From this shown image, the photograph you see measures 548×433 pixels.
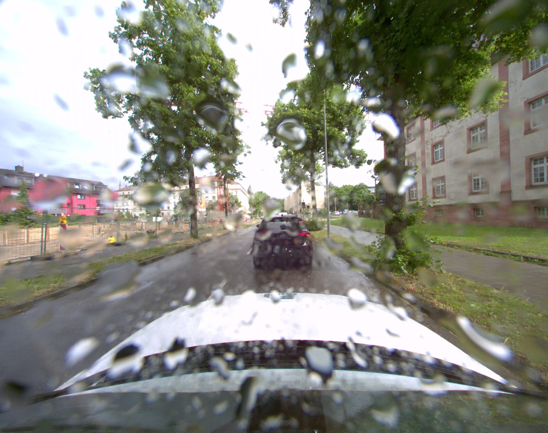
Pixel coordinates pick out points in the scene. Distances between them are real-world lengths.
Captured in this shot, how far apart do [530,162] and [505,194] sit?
2161mm

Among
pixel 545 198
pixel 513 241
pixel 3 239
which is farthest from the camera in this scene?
pixel 3 239

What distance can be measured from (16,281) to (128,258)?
275cm

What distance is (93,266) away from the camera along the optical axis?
6.29 meters

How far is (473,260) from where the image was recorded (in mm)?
5545

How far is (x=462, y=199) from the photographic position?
17.0 meters

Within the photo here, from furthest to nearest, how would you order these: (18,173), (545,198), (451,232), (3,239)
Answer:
(18,173) > (3,239) > (545,198) > (451,232)

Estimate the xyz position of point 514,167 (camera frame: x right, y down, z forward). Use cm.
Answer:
(1522, -300, 1318)

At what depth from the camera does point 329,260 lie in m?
5.43

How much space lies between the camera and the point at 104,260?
23.7ft

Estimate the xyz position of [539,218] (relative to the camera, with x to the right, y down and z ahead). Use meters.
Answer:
(15.31, 0.17, 12.02)

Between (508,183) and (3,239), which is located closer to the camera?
(508,183)

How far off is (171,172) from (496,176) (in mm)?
21412

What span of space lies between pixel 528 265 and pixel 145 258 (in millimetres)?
11147

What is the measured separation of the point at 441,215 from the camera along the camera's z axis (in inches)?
763

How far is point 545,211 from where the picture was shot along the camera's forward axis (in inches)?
465

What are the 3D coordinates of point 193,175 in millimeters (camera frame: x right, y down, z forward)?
(-5505, -2551, 13400)

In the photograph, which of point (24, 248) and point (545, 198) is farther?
point (24, 248)

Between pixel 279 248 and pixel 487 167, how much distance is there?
1837cm

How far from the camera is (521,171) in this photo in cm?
1283

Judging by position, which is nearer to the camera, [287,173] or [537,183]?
[537,183]

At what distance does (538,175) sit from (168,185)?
919 inches

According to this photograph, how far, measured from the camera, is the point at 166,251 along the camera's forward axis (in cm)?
880
